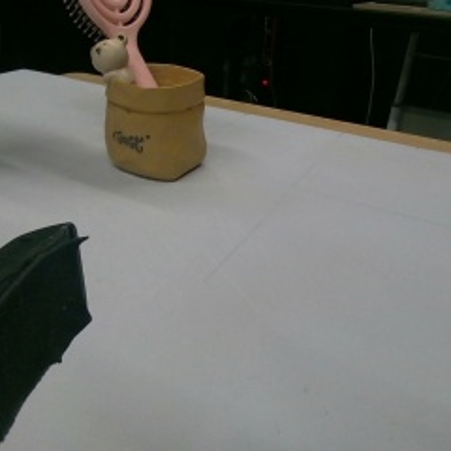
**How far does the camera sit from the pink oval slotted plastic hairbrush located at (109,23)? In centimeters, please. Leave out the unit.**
31.3

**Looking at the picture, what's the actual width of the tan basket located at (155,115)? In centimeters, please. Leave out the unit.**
7.6

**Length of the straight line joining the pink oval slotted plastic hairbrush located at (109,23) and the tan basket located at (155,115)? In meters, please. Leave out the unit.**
0.084

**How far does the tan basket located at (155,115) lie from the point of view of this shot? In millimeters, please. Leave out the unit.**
304

